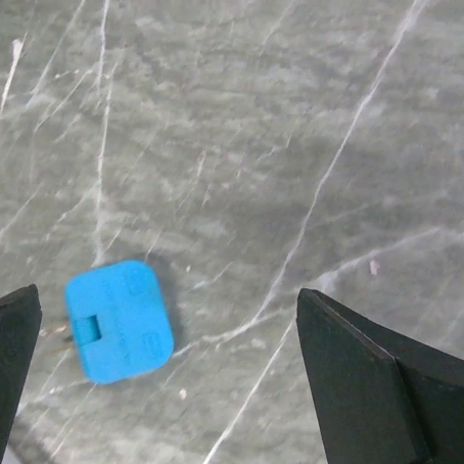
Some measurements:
Compared with the left side of the image, does the right side show more or less of the blue block at <116, 307>?
1. more 2. less

2

To reach the blue block at <116, 307> from the image centre, should the gripper move away from or towards the image's right edge?
1. towards 2. away from

2

